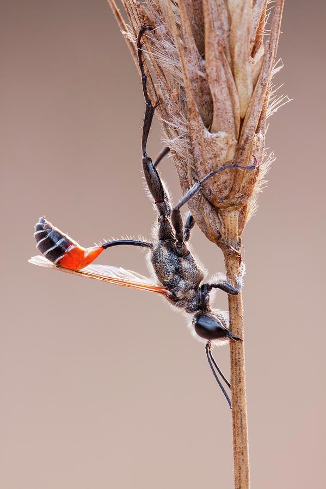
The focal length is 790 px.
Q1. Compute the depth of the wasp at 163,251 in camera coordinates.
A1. The wasp at 163,251 sits about 4.7 centimeters away.

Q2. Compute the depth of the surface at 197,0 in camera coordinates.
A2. The surface at 197,0 sits about 3.4 centimeters away.

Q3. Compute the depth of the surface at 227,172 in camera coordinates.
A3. The surface at 227,172 sits about 3.5 centimeters away.

